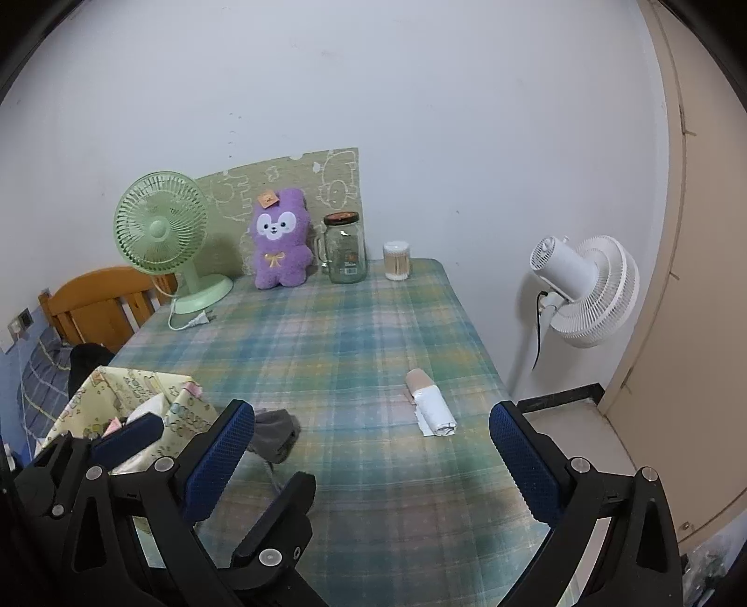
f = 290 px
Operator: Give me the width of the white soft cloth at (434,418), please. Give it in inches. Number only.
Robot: 1.4
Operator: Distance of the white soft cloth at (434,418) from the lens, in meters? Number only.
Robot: 0.273
